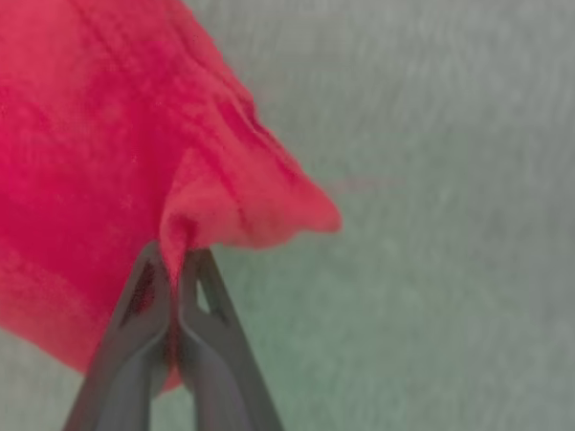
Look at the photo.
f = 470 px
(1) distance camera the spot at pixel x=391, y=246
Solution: 182 millimetres.
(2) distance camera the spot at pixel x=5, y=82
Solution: 132 millimetres.
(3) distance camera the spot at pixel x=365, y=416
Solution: 188 millimetres.
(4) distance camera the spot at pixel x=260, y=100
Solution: 161 millimetres.
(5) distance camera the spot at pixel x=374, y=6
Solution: 171 millimetres.
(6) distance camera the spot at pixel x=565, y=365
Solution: 214 millimetres.
